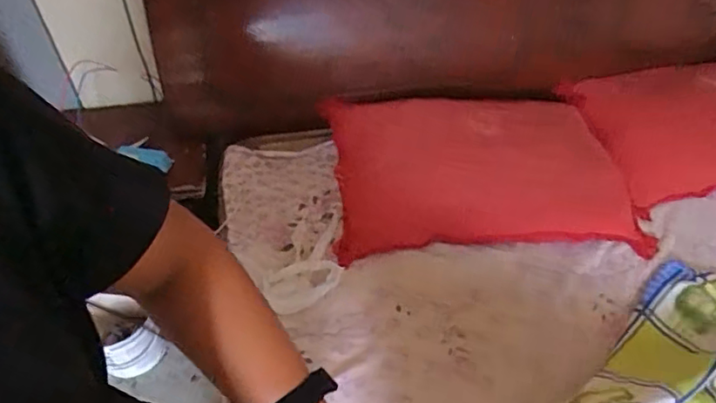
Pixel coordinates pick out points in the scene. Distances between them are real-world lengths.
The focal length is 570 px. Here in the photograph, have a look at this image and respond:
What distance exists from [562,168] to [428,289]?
43.0 centimetres

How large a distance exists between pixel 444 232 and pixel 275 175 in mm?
407

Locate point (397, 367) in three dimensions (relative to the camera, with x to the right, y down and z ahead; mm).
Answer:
(69, 289, 988)

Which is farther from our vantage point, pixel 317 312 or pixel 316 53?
pixel 316 53

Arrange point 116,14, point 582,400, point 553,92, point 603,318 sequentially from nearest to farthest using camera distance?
point 582,400 < point 603,318 < point 116,14 < point 553,92

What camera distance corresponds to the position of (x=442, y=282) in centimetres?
111.1

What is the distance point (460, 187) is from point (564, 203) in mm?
229

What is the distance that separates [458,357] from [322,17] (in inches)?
37.03

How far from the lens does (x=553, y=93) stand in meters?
1.485

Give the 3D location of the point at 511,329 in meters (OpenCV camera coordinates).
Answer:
(0.283, 0.235, 1.047)

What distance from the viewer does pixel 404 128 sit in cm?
128.6

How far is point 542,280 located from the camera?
1105 mm

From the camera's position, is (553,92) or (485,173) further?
(553,92)

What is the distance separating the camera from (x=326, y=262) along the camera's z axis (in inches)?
43.43

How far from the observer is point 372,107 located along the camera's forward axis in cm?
133.4

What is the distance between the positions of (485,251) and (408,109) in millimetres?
359

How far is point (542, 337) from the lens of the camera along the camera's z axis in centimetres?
102.9

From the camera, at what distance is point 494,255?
1.146 m

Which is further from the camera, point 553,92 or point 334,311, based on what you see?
point 553,92

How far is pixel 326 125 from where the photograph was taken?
1425mm

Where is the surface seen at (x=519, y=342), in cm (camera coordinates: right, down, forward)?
(29.2, 25.4, 102.6)

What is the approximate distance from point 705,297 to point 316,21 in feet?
3.585

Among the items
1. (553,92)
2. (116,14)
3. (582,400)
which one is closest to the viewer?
(582,400)
